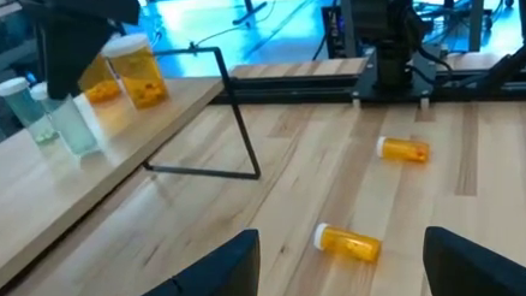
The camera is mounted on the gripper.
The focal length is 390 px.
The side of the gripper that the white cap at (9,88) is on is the left.
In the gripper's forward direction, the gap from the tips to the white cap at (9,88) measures 26.6 cm.
